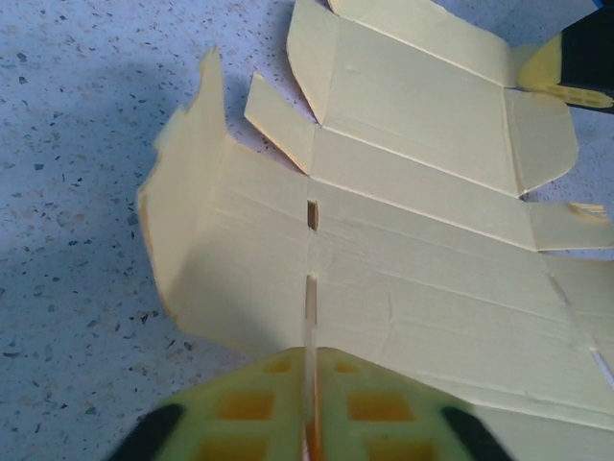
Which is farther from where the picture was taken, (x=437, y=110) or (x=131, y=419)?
(x=437, y=110)

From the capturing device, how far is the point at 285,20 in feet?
0.763

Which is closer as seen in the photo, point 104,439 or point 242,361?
point 104,439

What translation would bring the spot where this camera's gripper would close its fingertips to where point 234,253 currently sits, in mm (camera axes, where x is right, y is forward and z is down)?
(-29, 49, -26)

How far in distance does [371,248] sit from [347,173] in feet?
0.148

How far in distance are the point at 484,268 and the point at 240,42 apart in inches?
7.20

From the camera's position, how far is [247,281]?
0.455 ft

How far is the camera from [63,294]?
0.129 m

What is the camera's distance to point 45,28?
164mm

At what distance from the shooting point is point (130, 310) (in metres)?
0.135

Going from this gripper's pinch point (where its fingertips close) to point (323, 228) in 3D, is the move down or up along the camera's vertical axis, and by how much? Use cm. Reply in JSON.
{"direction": "up", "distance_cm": 3.5}

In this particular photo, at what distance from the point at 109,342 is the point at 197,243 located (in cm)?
4.5

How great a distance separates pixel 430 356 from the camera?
0.519ft

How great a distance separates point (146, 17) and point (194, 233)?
12.9 centimetres

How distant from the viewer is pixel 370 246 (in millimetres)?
179

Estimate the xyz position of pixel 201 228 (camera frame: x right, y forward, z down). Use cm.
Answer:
(-3.9, 13.9, -0.1)

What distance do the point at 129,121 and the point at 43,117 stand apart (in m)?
0.032

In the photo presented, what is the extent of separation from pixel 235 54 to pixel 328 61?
6.0cm

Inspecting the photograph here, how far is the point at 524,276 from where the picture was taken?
0.674 feet

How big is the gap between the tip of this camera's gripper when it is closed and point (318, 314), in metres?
0.055

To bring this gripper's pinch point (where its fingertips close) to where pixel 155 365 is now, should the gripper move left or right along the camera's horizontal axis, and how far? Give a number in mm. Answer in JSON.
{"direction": "left", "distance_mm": 55}

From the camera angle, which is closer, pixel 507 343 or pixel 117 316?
pixel 117 316

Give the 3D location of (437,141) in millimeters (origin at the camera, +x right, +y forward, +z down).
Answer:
(83, 235, -56)

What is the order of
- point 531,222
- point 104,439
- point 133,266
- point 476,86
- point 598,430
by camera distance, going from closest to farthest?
point 104,439 < point 133,266 < point 598,430 < point 531,222 < point 476,86

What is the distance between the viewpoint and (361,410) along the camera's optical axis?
0.228 feet

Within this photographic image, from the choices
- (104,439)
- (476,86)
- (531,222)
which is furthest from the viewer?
(476,86)

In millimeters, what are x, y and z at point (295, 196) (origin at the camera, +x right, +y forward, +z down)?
(-6, 176, -16)
